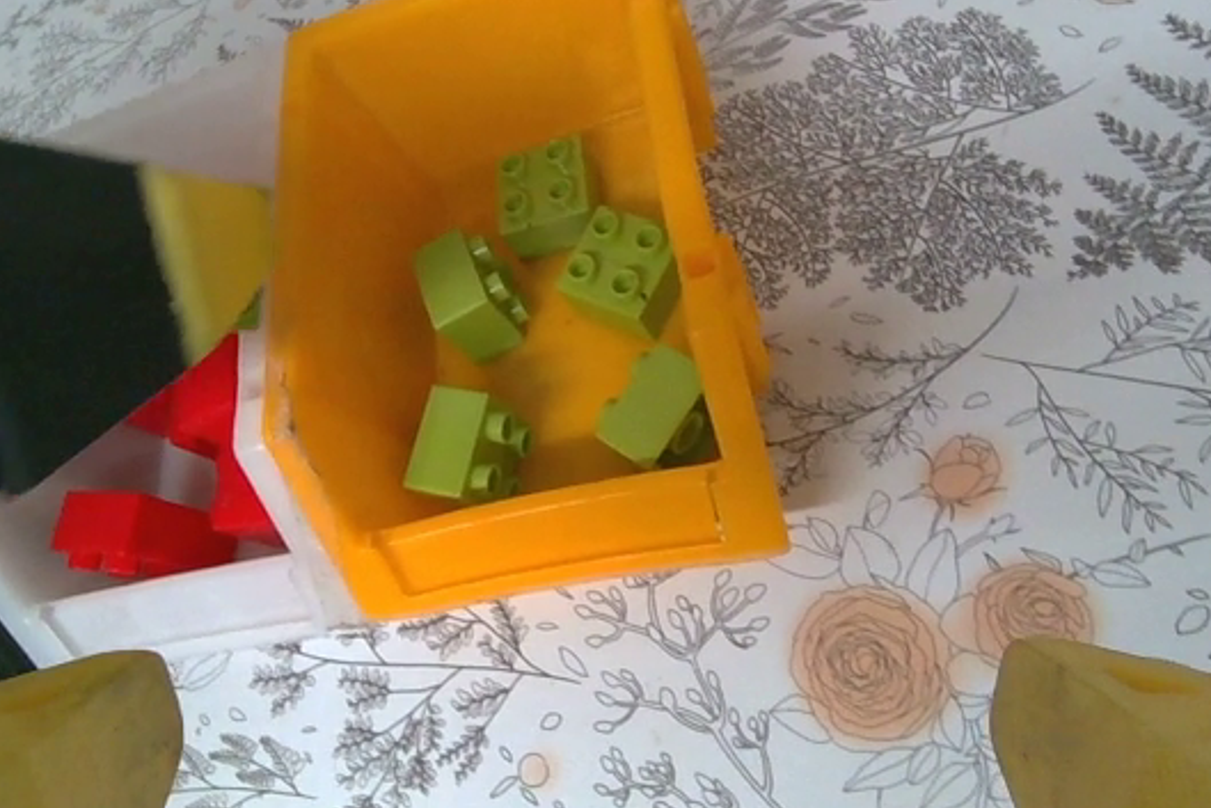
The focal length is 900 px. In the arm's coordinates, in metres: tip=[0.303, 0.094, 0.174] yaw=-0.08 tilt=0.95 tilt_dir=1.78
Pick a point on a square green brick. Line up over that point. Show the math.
Square green brick: at (621, 273)
Going straight down, the gripper lands at: (819, 738)
Gap right in the image ~ -0.037 m
Gap up in the image ~ 0.129 m
Image right, in the arm's axes = (cos(yaw), sin(yaw)) = (cos(-0.08), sin(-0.08)) = (0.997, -0.080)
Image up, in the arm's axes = (-sin(yaw), cos(yaw)) = (0.080, 0.997)
Move = gap right * image right + gap up * image up = -0.037 * (0.997, -0.080) + 0.129 * (0.080, 0.997) = (-0.027, 0.132) m
Target = tip + move = (0.303, 0.094) + (-0.027, 0.132) = (0.276, 0.226) m
Distance to move = sqrt((-0.027)**2 + 0.132**2) = 0.135 m
Lined up already (within 0.02 m)? 0.135 >= 0.02, so no
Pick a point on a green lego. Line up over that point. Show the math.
Green lego: at (468, 452)
Going straight down, the gripper lands at: (819, 738)
Gap right in the image ~ -0.082 m
Gap up in the image ~ 0.077 m
Image right, in the arm's axes = (cos(yaw), sin(yaw)) = (cos(-0.08), sin(-0.08)) = (0.997, -0.080)
Image up, in the arm's axes = (-sin(yaw), cos(yaw)) = (0.080, 0.997)
Move = gap right * image right + gap up * image up = -0.082 * (0.997, -0.080) + 0.077 * (0.080, 0.997) = (-0.076, 0.083) m
Target = tip + move = (0.303, 0.094) + (-0.076, 0.083) = (0.227, 0.177) m
Distance to move = sqrt((-0.076)**2 + 0.083**2) = 0.113 m
Lined up already (within 0.02 m)? 0.113 >= 0.02, so no
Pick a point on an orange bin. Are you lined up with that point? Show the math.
Orange bin: at (559, 37)
Going straight down, the gripper lands at: (819, 738)
Gap right in the image ~ -0.046 m
Gap up in the image ~ 0.205 m
Image right, in the arm's axes = (cos(yaw), sin(yaw)) = (cos(-0.08), sin(-0.08)) = (0.997, -0.080)
Image up, in the arm's axes = (-sin(yaw), cos(yaw)) = (0.080, 0.997)
Move = gap right * image right + gap up * image up = -0.046 * (0.997, -0.080) + 0.205 * (0.080, 0.997) = (-0.029, 0.208) m
Target = tip + move = (0.303, 0.094) + (-0.029, 0.208) = (0.274, 0.302) m
Distance to move = sqrt((-0.029)**2 + 0.208**2) = 0.210 m
Lined up (within 0.02 m)? 0.210 >= 0.02, so no
